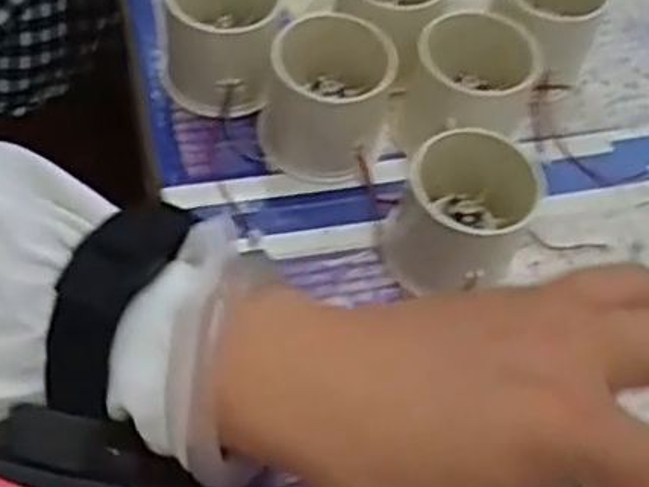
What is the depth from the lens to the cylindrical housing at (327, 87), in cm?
39.5
